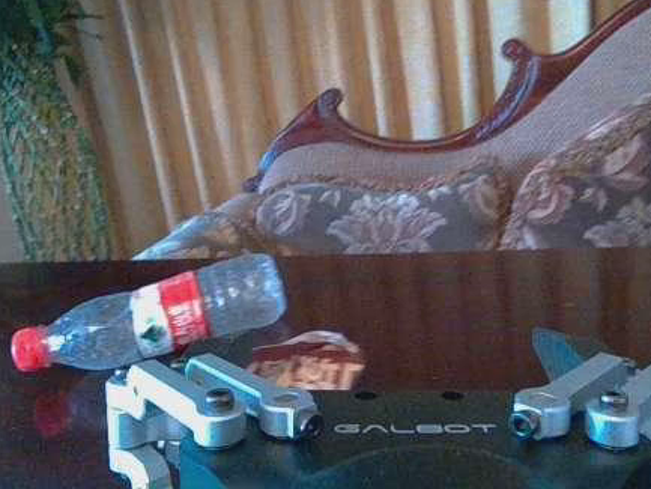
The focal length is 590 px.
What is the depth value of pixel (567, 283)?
Roughly 49.1 centimeters from the viewpoint.
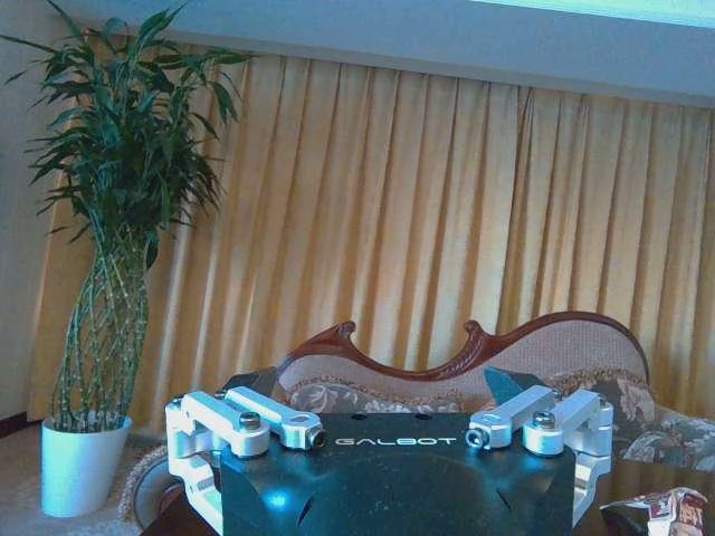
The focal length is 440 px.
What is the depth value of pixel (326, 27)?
Roughly 213.6 centimeters from the viewpoint.
